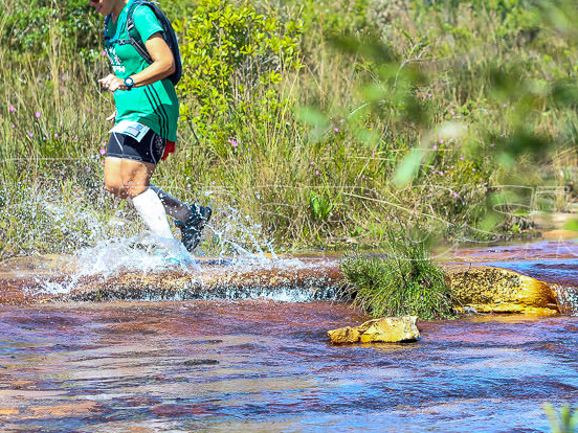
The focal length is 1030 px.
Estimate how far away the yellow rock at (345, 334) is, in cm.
543.8
